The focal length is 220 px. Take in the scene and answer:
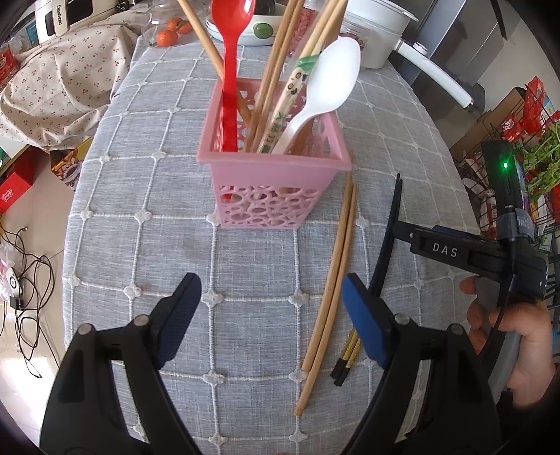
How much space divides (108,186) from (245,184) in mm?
166

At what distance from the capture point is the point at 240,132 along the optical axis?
0.524ft

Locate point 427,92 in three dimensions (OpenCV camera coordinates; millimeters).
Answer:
(552, -446, 501)

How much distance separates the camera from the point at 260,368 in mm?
144

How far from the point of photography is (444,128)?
0.91m

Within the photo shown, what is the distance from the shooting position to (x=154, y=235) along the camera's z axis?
6.69 inches

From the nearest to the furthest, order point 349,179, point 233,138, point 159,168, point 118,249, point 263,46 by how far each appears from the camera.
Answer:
point 233,138
point 118,249
point 159,168
point 349,179
point 263,46

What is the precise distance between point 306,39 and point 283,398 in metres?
0.26

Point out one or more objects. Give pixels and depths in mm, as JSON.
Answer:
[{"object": "grey checked cloth", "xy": [244, 265], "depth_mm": 175}, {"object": "pink basket", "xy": [265, 195], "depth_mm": 137}, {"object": "red spoon", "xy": [232, 46], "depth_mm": 95}, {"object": "white spoon", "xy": [325, 83], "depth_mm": 106}]

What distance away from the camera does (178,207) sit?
183 mm

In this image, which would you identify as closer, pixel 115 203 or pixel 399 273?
pixel 115 203

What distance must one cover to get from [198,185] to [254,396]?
0.644ft

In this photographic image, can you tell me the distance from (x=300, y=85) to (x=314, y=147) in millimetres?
45

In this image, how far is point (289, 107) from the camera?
0.12m

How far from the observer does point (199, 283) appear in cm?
10.8

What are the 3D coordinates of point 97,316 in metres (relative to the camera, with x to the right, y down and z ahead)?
(-0.154, 0.086, 0.131)

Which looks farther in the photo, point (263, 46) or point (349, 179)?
point (263, 46)

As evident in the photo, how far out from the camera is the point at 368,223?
208 millimetres
